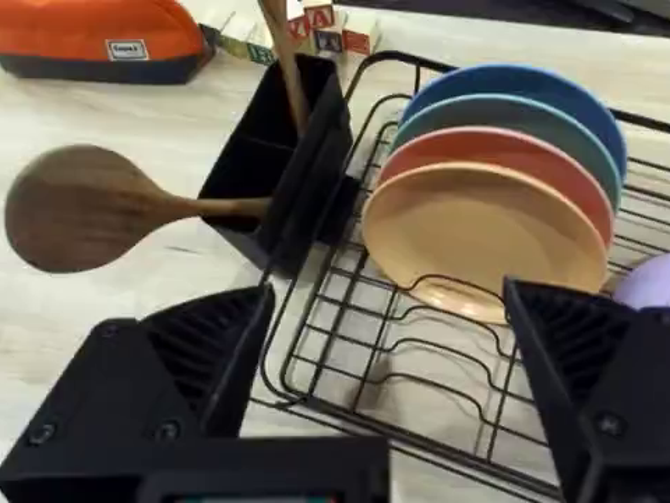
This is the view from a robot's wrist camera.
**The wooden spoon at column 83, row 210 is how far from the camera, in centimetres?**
29.2 centimeters

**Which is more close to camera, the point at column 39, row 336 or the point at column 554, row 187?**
the point at column 554, row 187

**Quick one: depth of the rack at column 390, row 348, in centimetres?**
43.0 centimeters

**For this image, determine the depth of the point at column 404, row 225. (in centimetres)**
39.4 centimeters

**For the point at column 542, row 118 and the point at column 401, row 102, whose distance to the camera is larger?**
the point at column 401, row 102

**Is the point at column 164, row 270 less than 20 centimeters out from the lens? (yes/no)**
no

